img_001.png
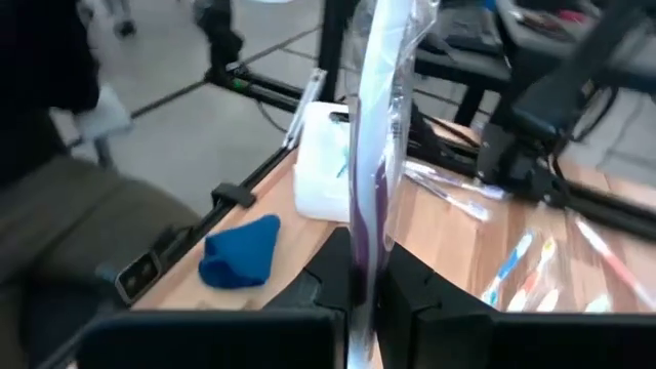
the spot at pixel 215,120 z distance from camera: 2.11 metres
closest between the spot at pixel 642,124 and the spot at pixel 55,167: the spot at pixel 55,167
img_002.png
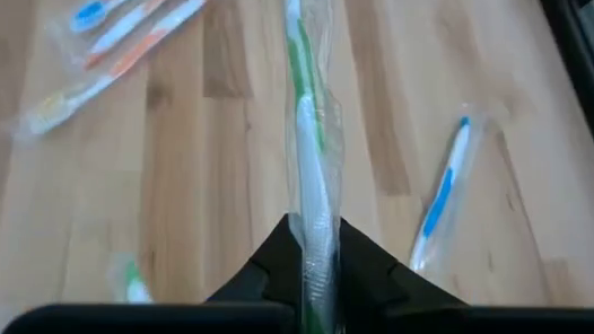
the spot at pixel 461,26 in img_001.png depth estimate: 1.00 metres
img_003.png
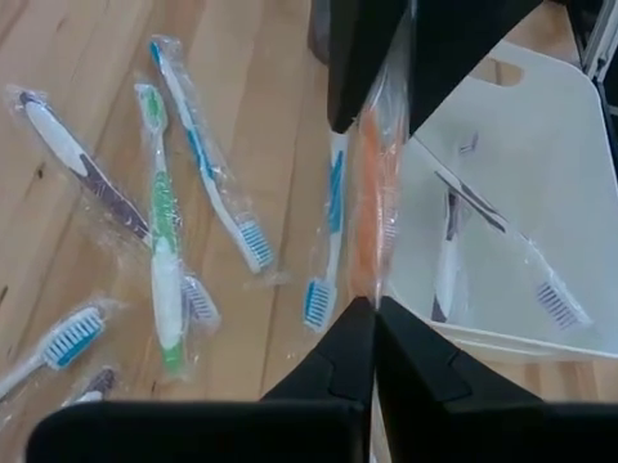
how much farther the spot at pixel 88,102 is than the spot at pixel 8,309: 0.06 metres
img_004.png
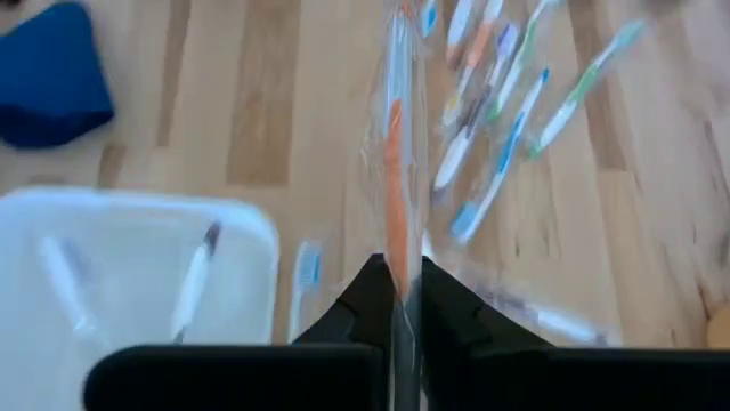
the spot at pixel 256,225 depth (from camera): 0.20 metres
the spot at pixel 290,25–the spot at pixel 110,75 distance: 0.15 metres
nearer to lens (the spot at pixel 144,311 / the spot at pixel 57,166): the spot at pixel 144,311
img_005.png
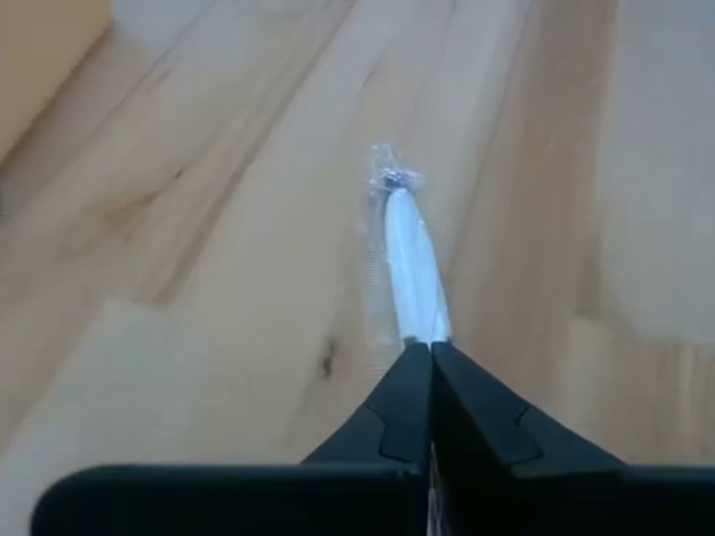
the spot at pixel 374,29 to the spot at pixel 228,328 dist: 0.13 metres
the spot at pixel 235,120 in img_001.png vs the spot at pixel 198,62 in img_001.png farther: the spot at pixel 198,62 in img_001.png
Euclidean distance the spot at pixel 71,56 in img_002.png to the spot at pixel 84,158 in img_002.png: 0.09 metres
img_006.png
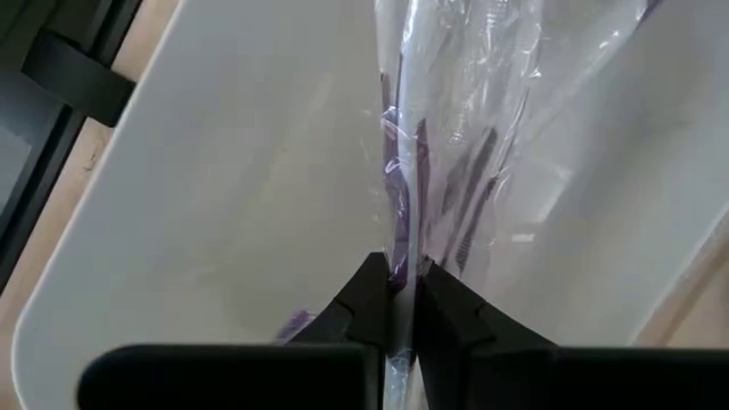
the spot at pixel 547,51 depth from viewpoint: 0.14 metres
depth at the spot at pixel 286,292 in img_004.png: 0.26 metres
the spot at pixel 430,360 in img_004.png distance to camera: 0.08 metres
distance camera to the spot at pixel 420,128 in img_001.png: 0.58 metres
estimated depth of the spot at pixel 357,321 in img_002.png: 0.07 metres
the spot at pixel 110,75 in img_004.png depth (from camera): 0.28 metres
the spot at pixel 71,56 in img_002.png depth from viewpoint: 0.27 metres
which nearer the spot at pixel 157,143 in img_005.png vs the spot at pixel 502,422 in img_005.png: the spot at pixel 502,422 in img_005.png
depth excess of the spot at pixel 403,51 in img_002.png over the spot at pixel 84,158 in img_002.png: 0.09 metres
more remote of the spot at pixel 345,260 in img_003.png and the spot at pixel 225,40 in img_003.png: the spot at pixel 225,40 in img_003.png
